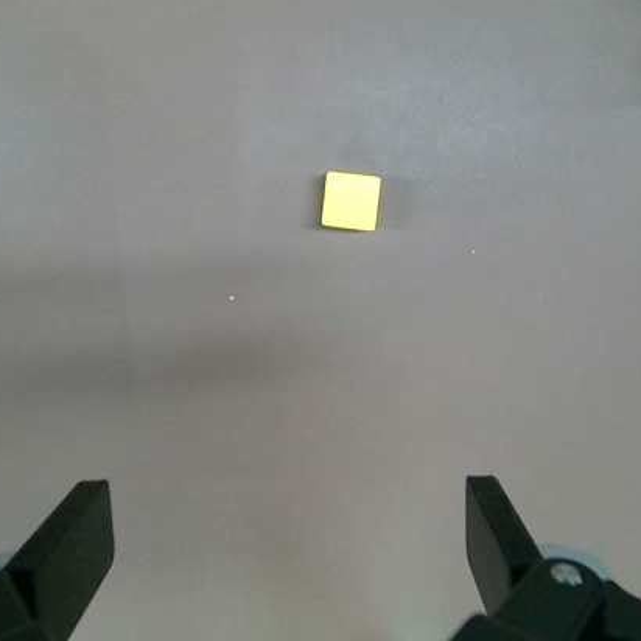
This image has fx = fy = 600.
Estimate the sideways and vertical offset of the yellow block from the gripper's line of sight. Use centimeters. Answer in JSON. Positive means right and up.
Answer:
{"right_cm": 3.5, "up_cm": 7.4}
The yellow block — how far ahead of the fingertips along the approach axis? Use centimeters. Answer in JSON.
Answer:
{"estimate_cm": 40.2}
